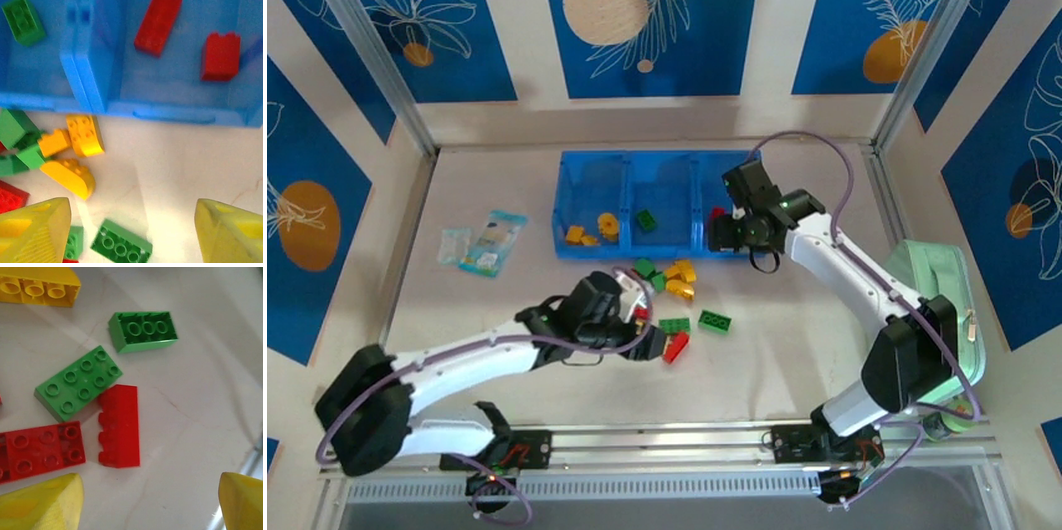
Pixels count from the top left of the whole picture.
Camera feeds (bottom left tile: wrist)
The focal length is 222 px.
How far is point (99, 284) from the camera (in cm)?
21.8
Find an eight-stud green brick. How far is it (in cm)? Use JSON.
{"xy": [78, 382], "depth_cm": 16.8}
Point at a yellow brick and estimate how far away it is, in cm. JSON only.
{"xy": [31, 286], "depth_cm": 16.6}
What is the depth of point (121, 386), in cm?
17.3
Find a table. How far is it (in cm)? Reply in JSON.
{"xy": [203, 396], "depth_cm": 25.9}
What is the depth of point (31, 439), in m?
0.144
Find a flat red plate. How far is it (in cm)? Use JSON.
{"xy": [28, 453], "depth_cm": 14.2}
